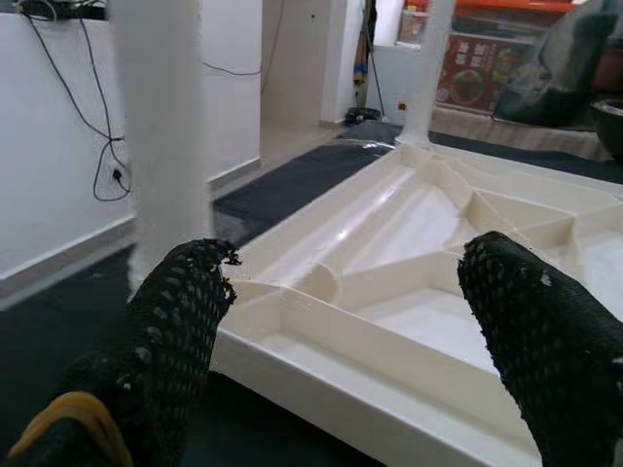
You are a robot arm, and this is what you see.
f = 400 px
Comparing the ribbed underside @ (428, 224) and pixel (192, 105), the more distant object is the ribbed underside @ (428, 224).
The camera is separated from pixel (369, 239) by 35 centimetres.
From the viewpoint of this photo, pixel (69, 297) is 28 centimetres away.
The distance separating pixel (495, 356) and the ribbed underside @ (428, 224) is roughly 31 centimetres.
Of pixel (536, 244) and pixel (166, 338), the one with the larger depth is pixel (536, 244).
